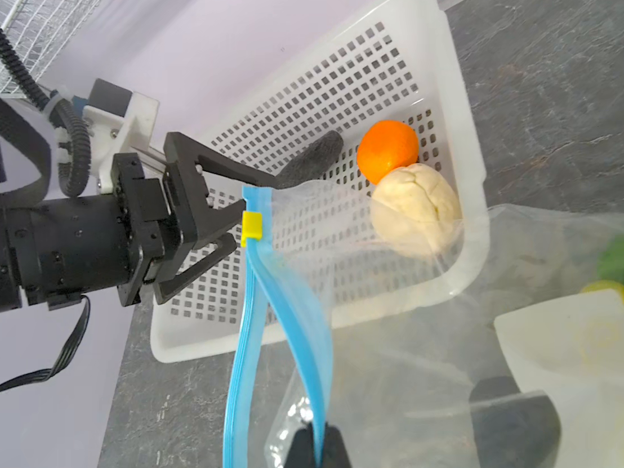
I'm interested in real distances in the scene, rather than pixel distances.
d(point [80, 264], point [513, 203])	31 cm
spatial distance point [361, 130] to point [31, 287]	34 cm
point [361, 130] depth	44 cm
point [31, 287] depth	21 cm
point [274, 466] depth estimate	37 cm
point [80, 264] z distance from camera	22 cm
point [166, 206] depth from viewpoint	23 cm
